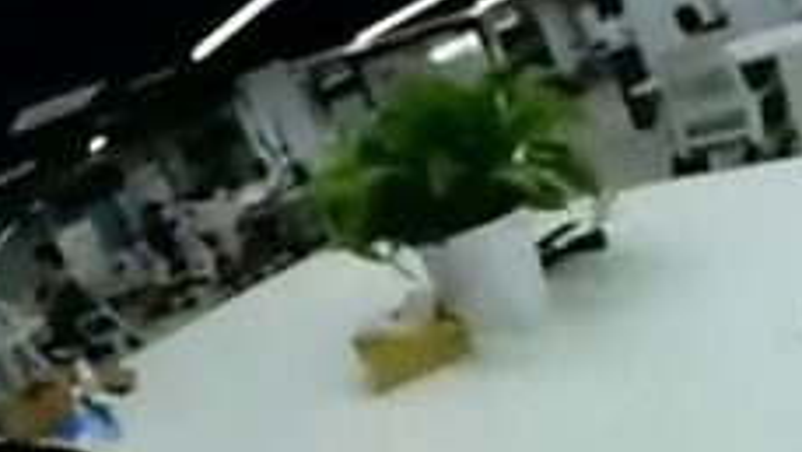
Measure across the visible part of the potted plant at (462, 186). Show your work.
Real size ≈ 26.3 cm
Edges: (421, 254), (532, 76)
Size in the image = sqrt((532 - 421)^2 + (254 - 76)^2) = 210 px
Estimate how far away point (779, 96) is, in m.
2.898
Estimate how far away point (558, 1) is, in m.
5.078
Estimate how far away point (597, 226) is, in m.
1.083
